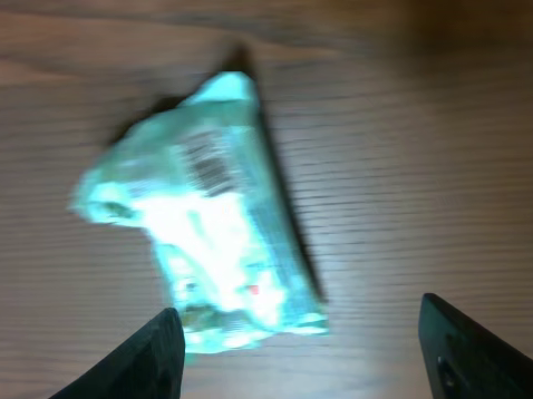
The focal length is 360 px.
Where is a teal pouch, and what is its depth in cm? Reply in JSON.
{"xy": [183, 183], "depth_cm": 12.6}
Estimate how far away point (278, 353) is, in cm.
20.5
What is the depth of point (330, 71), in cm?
13.5
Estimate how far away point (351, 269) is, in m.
0.18
